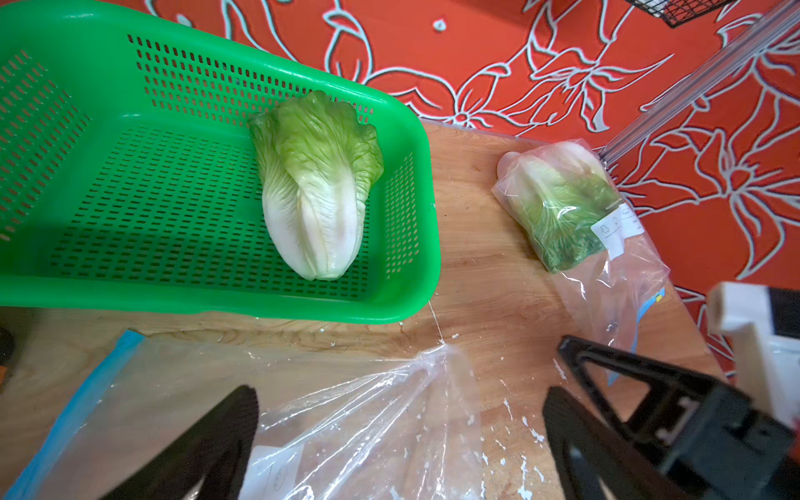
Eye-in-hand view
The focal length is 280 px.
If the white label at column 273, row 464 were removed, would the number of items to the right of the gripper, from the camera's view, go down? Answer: no
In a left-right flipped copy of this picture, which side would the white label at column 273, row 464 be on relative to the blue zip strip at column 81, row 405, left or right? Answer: left
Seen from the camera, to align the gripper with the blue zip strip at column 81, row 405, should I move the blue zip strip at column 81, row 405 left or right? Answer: right
